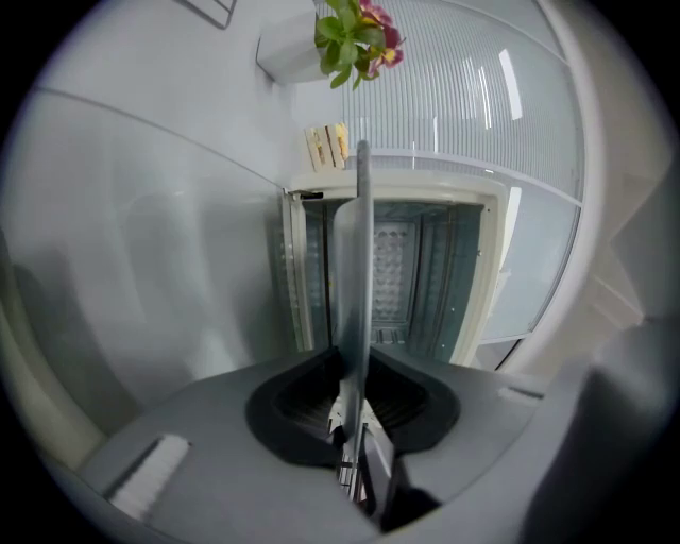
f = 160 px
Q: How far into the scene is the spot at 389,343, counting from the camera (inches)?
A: About 14.6 inches.
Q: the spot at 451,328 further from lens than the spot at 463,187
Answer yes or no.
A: Yes
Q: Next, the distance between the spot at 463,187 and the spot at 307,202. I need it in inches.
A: I'd say 6.6 inches.
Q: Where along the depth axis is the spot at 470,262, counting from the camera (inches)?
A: It's about 6.6 inches away.
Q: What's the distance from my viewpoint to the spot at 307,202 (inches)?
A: Estimated at 6.6 inches.
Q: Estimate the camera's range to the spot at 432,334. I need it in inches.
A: 9.8 inches or so.
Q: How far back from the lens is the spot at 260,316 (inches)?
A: The spot at 260,316 sits about 6.0 inches away.
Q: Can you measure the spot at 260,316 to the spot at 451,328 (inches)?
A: Straight line: 10.1 inches.
